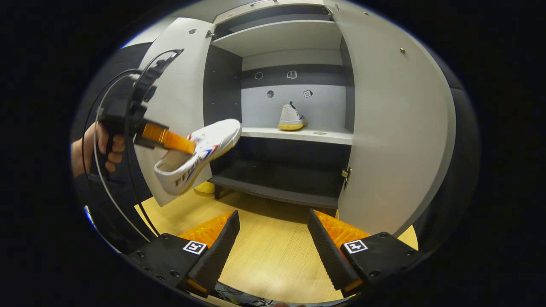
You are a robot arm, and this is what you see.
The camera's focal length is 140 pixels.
Query: Could you check if the yellow wooden floor at x=264, y=251 is closer to the camera than 10 cm?
[A] No
[B] Yes
Result: [A] No
Query: What depth does the camera see the surface at x=297, y=243 at?
[A] 30.6 cm
[B] 66.6 cm
[C] 315.7 cm
[D] 145.0 cm
Result: [A] 30.6 cm
Query: Please estimate how far the surface at x=313, y=247 lies from the yellow wooden floor at x=264, y=251.
[A] 19.6 cm
[B] 13.3 cm
[C] 29.0 cm
Result: [B] 13.3 cm
Query: How far does the surface at x=197, y=73 sit from the surface at x=377, y=181?
[A] 58.1 cm
[B] 99.6 cm
[C] 33.9 cm
Result: [A] 58.1 cm
